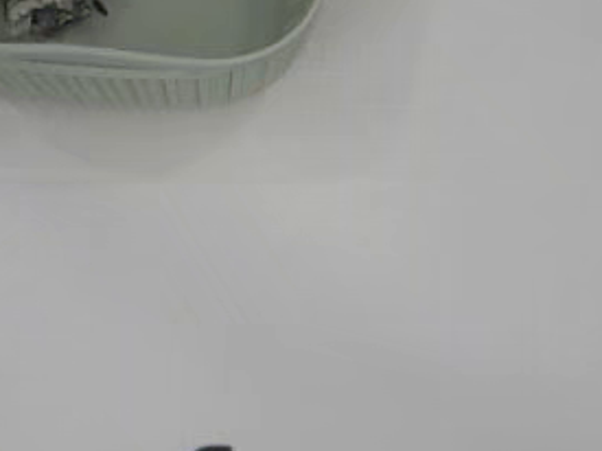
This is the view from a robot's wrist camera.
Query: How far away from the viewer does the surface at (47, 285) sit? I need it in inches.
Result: Around 16.8 inches.
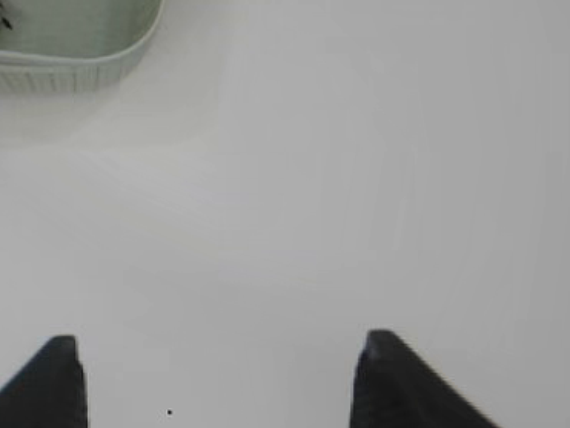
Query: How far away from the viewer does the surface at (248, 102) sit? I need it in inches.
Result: Around 17.4 inches.
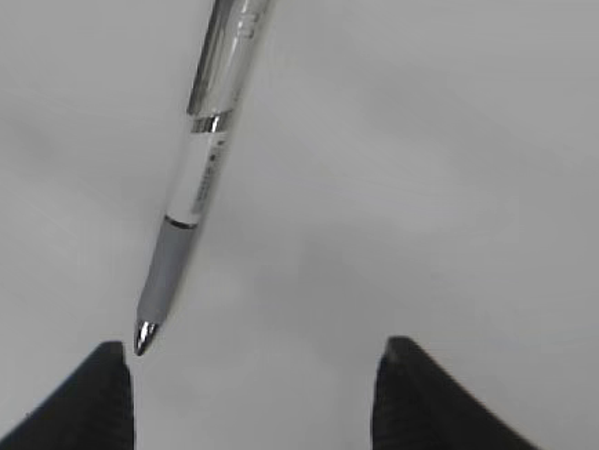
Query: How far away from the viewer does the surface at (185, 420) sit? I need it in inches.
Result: Around 10.7 inches.
